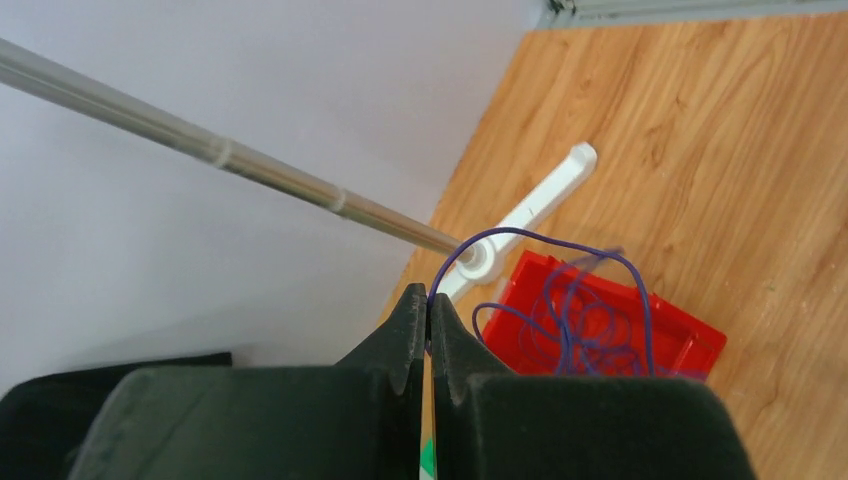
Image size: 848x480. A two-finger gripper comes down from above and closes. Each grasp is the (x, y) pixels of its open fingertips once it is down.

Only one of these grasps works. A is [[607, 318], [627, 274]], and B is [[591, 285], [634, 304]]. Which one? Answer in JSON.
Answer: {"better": "A", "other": "too_narrow"}

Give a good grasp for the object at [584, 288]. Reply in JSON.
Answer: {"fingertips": [[580, 249], [583, 317]]}

